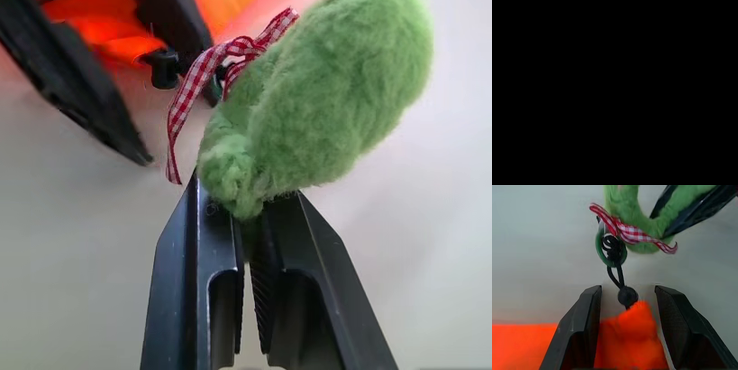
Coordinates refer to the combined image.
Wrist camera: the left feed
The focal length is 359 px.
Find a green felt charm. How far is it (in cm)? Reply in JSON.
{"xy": [331, 99], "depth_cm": 5.7}
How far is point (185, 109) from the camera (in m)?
0.10
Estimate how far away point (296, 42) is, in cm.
6.2
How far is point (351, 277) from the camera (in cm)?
6.1
